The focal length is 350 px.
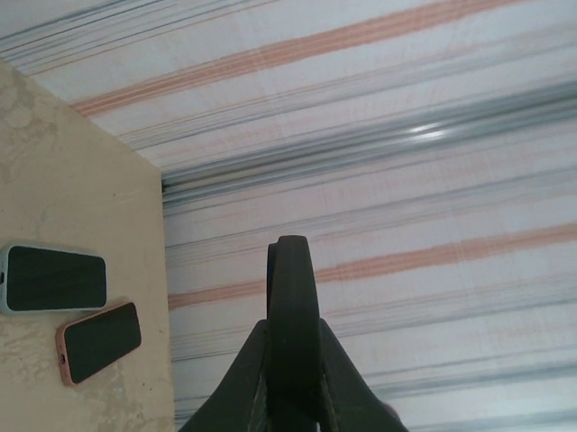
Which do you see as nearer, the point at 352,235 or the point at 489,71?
the point at 489,71

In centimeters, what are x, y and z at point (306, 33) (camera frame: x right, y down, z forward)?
(2.8, -23.4, 45.4)

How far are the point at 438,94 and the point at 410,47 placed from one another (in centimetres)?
16.2

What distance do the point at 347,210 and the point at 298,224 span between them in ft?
0.345

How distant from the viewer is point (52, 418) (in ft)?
1.268

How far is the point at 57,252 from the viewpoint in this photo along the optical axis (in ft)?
1.391

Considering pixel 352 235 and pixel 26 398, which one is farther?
pixel 352 235

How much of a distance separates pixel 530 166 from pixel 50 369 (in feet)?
2.787

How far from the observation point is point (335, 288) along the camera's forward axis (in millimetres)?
695

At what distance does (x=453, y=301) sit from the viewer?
65.1cm

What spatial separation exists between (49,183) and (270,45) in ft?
1.110

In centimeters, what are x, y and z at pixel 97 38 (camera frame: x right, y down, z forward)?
(-22.1, -20.7, 41.0)

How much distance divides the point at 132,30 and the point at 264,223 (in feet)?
1.445

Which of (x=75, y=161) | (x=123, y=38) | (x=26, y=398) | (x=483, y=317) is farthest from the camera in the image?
(x=483, y=317)

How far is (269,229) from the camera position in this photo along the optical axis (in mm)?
748

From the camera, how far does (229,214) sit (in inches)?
30.42

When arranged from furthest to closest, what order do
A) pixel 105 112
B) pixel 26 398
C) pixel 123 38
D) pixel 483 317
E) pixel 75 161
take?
1. pixel 483 317
2. pixel 105 112
3. pixel 75 161
4. pixel 123 38
5. pixel 26 398

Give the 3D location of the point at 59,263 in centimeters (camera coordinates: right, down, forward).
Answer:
(-27.5, 6.0, 42.4)

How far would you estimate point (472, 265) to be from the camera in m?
0.661

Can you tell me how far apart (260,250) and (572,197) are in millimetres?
611

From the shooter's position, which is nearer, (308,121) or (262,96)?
(262,96)

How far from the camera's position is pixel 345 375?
6.9 cm

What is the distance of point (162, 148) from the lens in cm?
67.0
